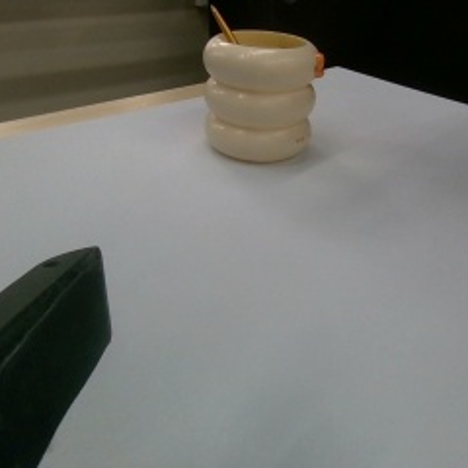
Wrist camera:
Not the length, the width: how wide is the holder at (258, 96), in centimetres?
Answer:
Looks like 9.6 cm.
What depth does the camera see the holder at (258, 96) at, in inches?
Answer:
Around 13.9 in.
